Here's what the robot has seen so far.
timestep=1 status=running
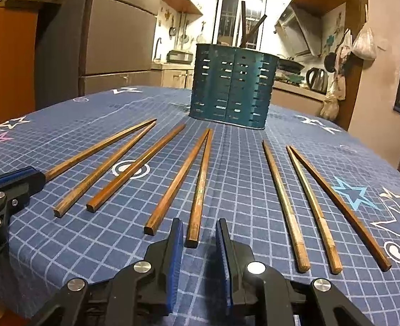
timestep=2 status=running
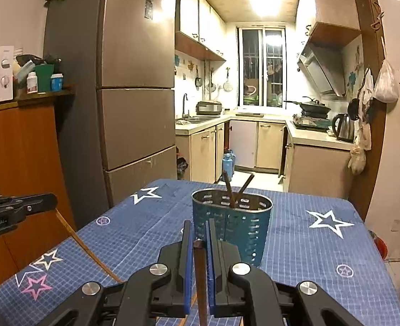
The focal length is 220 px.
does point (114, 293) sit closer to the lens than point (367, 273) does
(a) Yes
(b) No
(a) Yes
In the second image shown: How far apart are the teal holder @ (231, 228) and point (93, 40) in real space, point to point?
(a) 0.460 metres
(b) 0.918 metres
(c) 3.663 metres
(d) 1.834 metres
(b) 0.918 metres
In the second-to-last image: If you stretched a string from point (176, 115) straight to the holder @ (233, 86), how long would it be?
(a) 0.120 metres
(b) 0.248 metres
(a) 0.120 metres
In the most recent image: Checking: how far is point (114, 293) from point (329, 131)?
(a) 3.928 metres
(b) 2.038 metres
(b) 2.038 metres
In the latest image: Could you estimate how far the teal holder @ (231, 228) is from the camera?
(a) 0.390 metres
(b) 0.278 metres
(a) 0.390 metres
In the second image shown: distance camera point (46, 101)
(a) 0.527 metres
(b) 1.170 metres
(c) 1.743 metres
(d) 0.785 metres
(d) 0.785 metres
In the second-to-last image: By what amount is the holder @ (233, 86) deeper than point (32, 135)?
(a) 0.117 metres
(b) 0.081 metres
(a) 0.117 metres
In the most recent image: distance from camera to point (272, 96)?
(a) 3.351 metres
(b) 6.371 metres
(a) 3.351 metres
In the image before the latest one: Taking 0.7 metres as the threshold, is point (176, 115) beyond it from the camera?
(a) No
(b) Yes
(a) No
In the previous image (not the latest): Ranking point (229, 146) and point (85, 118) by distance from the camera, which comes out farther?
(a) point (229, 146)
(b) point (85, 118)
(b) point (85, 118)
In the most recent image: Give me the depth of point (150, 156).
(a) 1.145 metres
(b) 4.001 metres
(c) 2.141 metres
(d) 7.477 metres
(a) 1.145 metres
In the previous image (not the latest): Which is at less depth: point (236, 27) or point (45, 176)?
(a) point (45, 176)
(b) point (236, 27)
(a) point (45, 176)
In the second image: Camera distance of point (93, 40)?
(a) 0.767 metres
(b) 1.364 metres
(a) 0.767 metres
